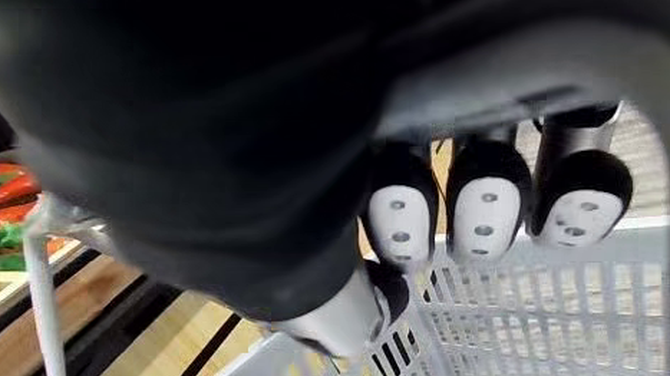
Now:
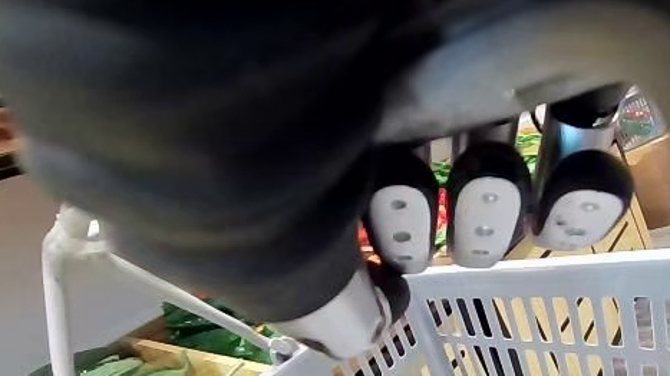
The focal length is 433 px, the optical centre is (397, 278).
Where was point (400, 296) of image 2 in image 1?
on the gripper
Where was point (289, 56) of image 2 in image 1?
on the gripper
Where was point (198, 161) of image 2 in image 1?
on the gripper
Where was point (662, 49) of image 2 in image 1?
on the gripper
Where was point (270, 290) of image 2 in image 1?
on the gripper
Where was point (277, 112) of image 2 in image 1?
on the gripper
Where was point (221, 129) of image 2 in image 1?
on the gripper
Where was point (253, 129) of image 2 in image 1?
on the gripper
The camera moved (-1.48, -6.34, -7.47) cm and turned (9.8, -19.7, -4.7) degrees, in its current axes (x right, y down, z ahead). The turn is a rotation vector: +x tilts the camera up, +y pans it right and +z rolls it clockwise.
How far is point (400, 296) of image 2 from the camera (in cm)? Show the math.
Match in image 1: it moves with the camera, so can't triangulate
Depth ≈ 12.2 cm
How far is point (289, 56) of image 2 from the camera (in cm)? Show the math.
Match in image 1: it moves with the camera, so can't triangulate
Depth ≈ 5.0 cm
